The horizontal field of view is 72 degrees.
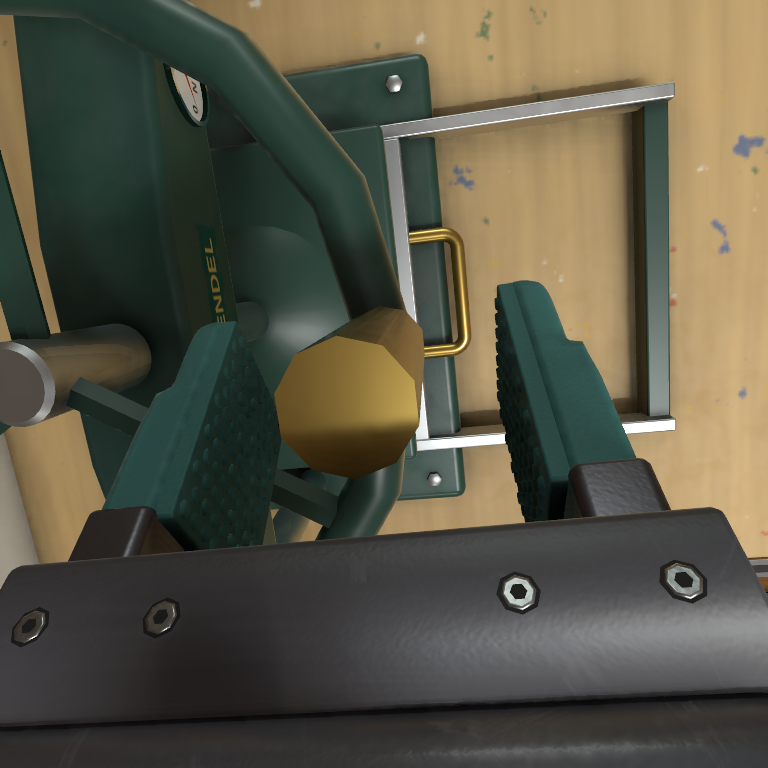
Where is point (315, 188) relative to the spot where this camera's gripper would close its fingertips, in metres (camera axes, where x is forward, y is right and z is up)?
(0.017, -0.018, 0.050)

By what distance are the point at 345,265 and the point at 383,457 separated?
8.1cm

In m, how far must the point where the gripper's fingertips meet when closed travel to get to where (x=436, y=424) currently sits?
0.373

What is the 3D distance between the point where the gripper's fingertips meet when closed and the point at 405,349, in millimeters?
33

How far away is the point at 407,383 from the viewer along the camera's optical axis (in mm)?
83

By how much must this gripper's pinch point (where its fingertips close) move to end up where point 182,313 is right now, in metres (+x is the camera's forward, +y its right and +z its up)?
(0.094, -0.085, 0.025)

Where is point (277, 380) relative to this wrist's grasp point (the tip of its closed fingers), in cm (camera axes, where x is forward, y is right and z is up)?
(28.5, -8.3, -0.2)

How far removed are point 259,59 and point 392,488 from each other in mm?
129

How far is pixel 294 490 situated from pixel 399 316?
7.3 centimetres

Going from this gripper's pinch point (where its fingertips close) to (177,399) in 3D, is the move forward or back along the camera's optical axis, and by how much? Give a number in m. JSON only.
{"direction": "back", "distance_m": 0.028}

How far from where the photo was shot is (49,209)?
0.726 ft

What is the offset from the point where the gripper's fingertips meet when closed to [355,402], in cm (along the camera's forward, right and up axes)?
(-4.7, -0.3, -0.8)

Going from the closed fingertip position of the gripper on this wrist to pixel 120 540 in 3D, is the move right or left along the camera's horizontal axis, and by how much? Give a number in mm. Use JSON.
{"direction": "left", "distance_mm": 39}

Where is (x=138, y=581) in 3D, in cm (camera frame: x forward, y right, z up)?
(6.9, -3.2, -2.6)

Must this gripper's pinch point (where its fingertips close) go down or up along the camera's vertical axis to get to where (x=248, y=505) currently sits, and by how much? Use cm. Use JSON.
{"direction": "down", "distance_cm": 3.2}

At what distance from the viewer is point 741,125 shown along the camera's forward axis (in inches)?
17.71

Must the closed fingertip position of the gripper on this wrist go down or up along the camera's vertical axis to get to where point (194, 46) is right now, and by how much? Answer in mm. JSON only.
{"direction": "up", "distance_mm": 86}

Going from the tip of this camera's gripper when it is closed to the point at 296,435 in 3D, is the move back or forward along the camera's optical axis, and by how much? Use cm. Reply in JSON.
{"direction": "back", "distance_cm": 4.5}

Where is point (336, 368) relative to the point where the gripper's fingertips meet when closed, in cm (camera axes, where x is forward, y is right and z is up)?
(-4.8, -0.6, -0.3)

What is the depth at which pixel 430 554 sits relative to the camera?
0.212 feet
